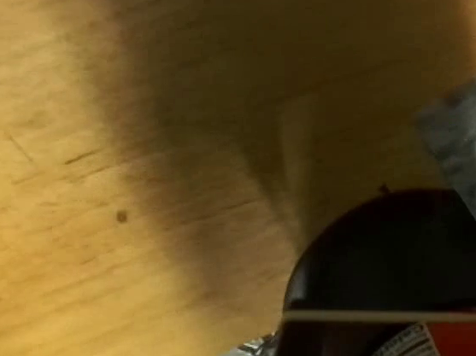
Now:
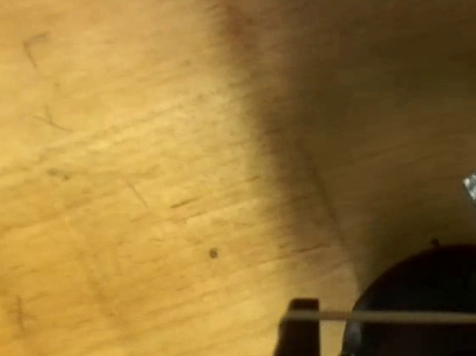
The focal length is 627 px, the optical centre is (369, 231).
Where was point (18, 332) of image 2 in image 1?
out of view
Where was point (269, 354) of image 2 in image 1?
[199, 332]
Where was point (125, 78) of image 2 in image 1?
out of view
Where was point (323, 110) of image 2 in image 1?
[246, 37]
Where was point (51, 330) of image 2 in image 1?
out of view
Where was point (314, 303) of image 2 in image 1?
on the gripper
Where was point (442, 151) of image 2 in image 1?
[387, 82]
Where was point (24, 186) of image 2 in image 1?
out of view
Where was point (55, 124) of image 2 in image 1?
out of view
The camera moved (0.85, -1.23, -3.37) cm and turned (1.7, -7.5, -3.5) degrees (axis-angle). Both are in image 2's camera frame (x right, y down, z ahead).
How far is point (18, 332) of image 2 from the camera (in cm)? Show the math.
In image 1: out of view, so can't triangulate
Estimated depth ≈ 28.1 cm
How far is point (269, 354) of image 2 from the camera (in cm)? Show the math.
In image 1: (199, 332)
Lens distortion: small
With the camera's turn undone = (199, 332) rotated by (-1.7, 7.5, 3.5) degrees = (278, 340)
Disparity in y = 340 − 354 = -14 px
Pixels from centre = 340 − 231 = 109 px
Depth = (focal length × move down − pixels from centre × move ahead) / disparity = (627 × (-1.23) − 109 × (-3.37)) / (-14) = (-771.21 − (-367.33)) / (-14) = -403.88 / (-14) = 28.8 cm
